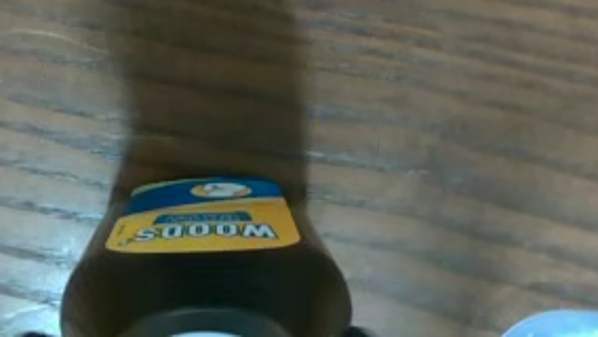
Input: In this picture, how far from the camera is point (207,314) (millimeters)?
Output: 87 millimeters, roughly.
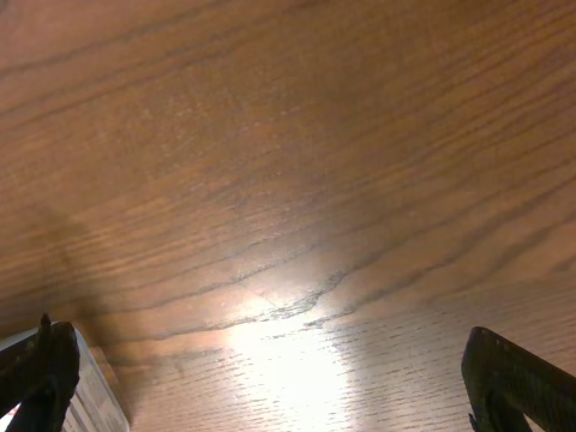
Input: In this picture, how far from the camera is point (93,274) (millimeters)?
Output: 275 millimeters, roughly.
